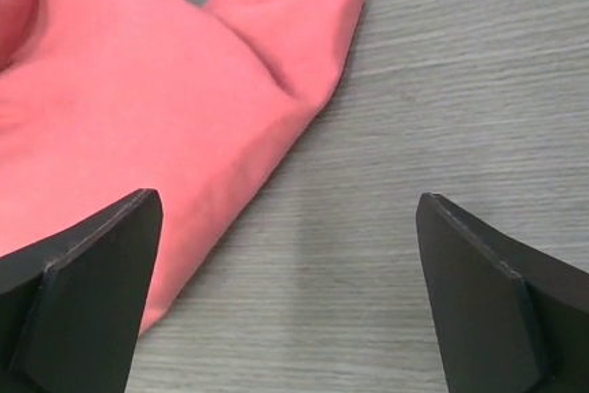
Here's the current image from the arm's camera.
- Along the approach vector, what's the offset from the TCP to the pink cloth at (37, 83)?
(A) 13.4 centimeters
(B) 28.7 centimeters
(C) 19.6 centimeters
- A
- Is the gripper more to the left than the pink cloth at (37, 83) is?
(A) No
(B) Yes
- A
